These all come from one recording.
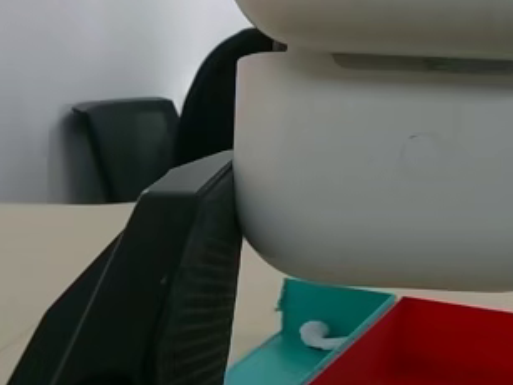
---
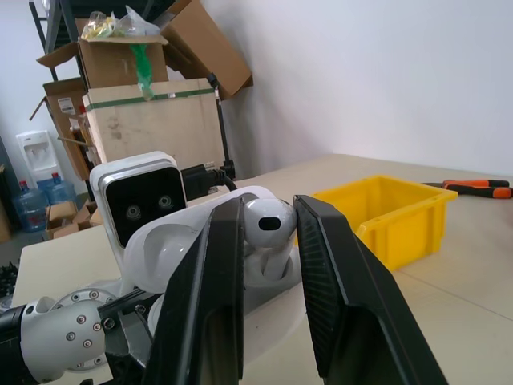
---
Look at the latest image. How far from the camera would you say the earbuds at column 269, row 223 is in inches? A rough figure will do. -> Roughly 4 inches.
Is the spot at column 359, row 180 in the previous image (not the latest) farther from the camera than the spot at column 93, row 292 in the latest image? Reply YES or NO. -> NO.
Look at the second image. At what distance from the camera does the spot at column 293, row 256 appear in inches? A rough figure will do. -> Roughly 4 inches.
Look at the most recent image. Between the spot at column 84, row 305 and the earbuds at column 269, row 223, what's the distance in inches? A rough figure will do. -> Roughly 7 inches.
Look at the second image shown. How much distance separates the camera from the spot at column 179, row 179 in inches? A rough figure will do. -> Roughly 7 inches.
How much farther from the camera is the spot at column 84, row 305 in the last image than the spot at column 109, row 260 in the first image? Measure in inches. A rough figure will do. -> 5 inches.
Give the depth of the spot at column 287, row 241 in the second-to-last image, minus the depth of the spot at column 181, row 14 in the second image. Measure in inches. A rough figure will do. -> -34 inches.
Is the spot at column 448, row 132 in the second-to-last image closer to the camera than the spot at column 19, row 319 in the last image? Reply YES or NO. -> YES.
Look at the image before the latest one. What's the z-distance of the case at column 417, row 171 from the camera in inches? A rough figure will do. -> Roughly 3 inches.
